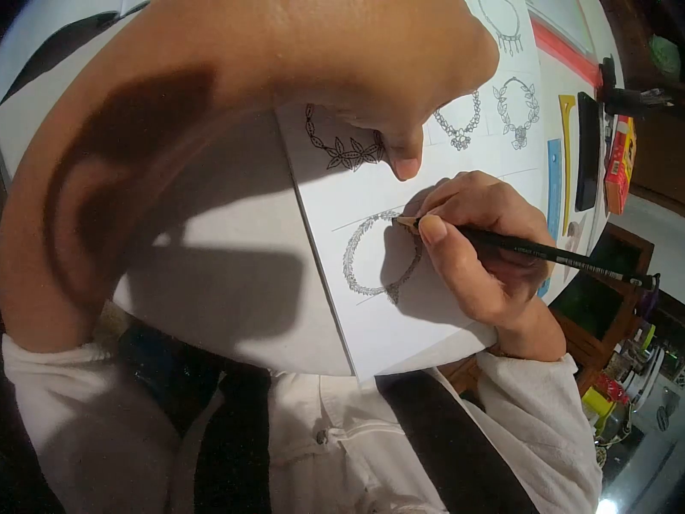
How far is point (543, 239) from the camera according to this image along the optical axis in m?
0.106

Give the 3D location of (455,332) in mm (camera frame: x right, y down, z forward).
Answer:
(108, 73, 228)

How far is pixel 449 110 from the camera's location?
0.144 meters

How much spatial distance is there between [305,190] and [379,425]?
0.663 feet

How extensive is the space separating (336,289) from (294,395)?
14.6cm

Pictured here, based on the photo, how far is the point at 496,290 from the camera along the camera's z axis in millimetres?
128

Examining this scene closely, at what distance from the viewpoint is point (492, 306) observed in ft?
0.428

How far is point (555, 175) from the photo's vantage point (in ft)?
0.673

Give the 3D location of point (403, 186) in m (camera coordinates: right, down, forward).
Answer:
(0.037, -0.043, 0.156)

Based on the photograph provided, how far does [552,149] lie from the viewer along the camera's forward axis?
191 millimetres

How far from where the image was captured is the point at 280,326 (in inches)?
6.56

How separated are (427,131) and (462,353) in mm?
225

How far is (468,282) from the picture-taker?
0.126 metres

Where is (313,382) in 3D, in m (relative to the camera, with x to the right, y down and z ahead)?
(-0.031, 0.135, 0.260)

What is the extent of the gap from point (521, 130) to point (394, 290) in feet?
0.571

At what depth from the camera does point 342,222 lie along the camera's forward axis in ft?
0.493
